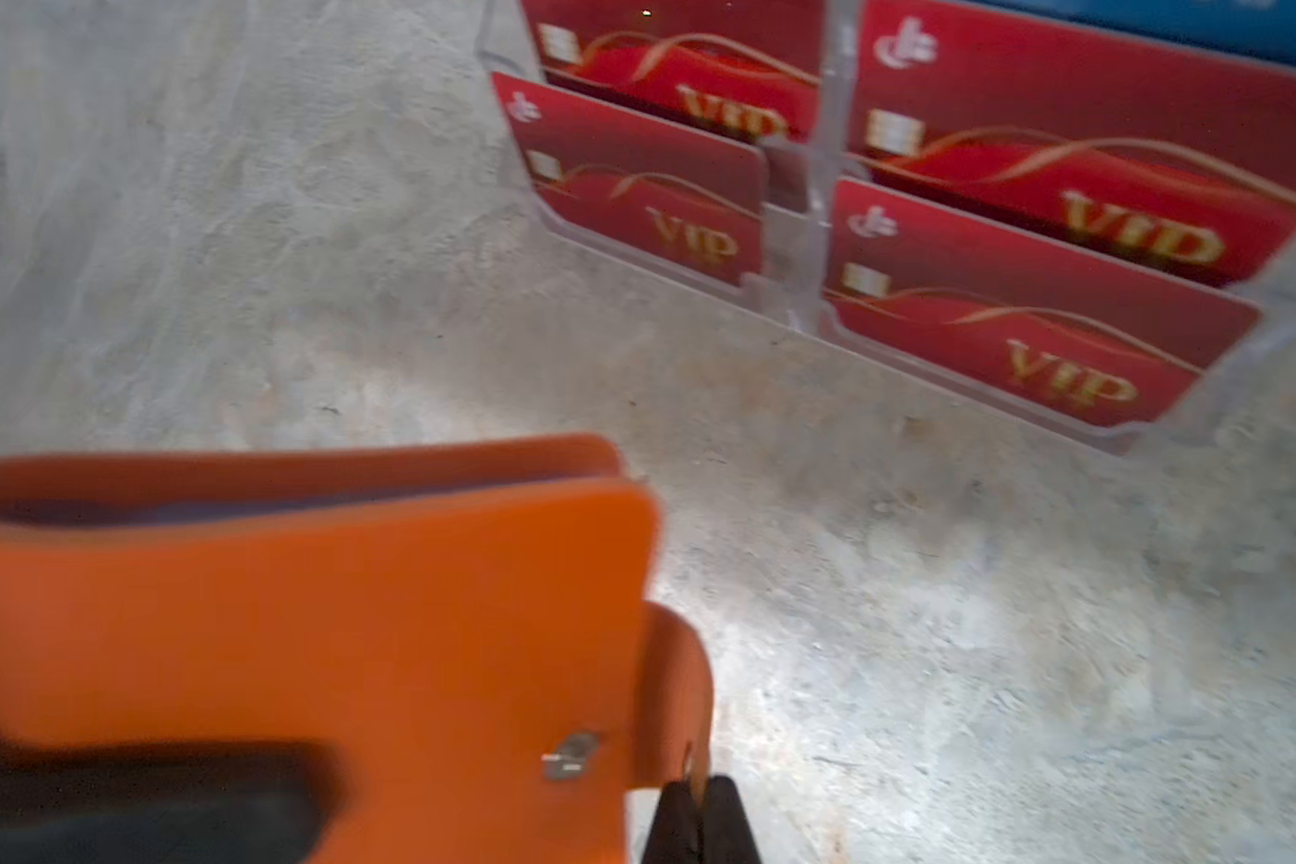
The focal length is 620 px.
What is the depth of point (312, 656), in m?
0.07
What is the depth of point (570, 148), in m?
0.18
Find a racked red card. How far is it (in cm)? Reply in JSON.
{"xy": [647, 180], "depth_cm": 17.5}
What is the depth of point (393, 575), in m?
0.07
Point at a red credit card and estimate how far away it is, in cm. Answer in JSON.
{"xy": [1164, 153], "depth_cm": 11.3}
